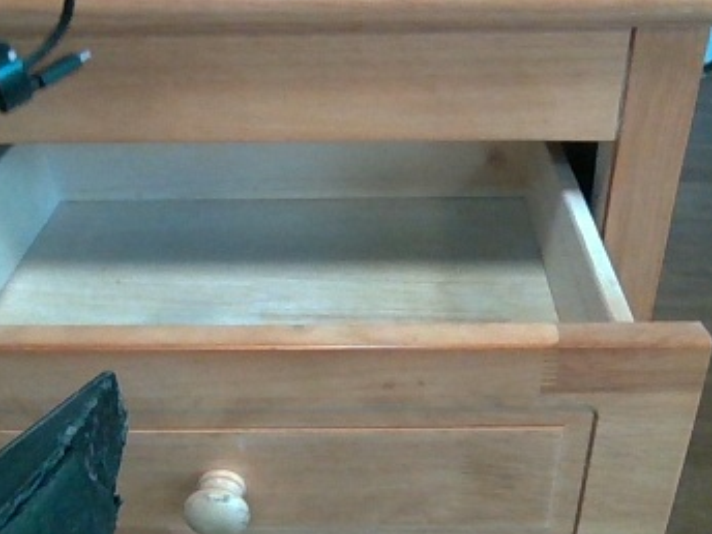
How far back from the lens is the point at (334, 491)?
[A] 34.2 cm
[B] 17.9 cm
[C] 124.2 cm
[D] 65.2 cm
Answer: [A]
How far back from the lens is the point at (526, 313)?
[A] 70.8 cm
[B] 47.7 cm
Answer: [B]
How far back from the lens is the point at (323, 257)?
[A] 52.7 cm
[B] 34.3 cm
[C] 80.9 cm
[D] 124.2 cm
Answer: [A]
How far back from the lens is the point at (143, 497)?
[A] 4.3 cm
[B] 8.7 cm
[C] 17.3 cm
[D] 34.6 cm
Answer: [D]
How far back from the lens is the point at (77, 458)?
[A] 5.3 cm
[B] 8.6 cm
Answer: [B]
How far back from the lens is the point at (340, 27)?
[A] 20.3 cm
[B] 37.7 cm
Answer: [B]
